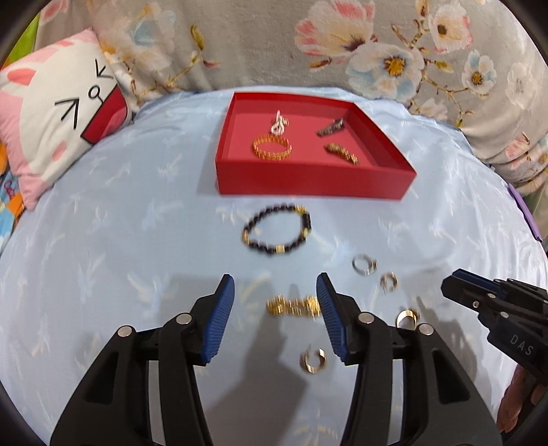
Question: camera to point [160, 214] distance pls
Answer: 205 millimeters

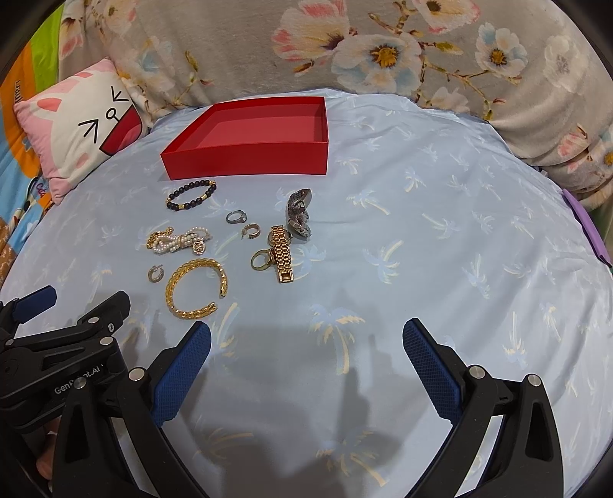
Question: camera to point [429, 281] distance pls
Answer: 198 millimeters

